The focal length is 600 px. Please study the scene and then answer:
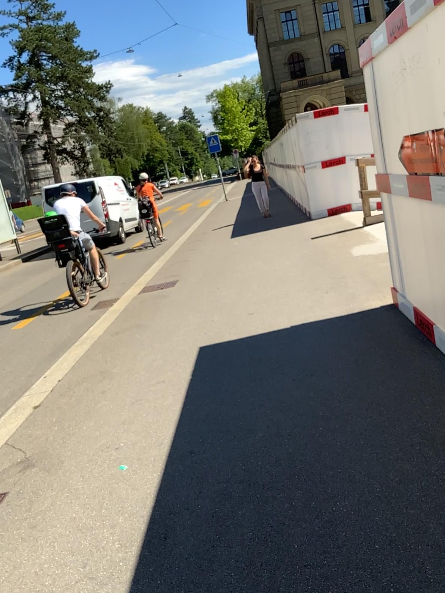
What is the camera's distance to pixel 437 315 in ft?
12.1

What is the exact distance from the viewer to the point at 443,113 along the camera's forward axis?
116 inches

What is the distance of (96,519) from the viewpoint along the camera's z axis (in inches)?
109

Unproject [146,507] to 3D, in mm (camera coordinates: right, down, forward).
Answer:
(-344, 964, 2778)

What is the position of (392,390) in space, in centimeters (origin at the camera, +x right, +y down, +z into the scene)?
(97, 54, 344)

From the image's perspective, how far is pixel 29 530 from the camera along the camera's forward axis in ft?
9.23

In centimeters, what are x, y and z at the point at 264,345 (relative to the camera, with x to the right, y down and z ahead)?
(33, 39, 473)

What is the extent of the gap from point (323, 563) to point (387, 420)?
3.59 feet

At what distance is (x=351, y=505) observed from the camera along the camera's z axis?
244 cm

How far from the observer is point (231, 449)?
3139 millimetres

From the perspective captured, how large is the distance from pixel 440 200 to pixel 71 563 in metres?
2.49

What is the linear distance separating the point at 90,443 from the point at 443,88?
2.78m

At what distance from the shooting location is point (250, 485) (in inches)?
108

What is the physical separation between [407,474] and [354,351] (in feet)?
5.47

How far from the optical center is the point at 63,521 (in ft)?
9.25

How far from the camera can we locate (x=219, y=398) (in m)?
3.85
